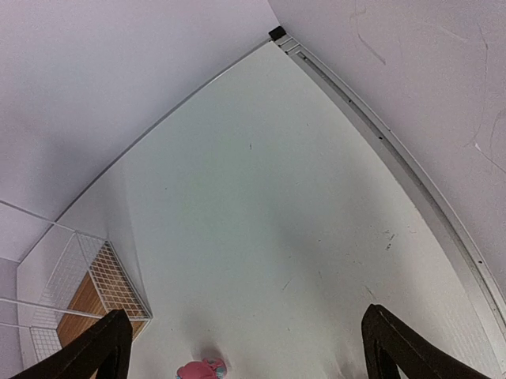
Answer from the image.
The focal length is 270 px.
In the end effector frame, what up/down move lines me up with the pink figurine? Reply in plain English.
21.9 centimeters down.
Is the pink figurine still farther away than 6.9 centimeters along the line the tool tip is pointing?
yes
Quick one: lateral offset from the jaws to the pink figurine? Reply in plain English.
I'd say 4.6 centimeters left.
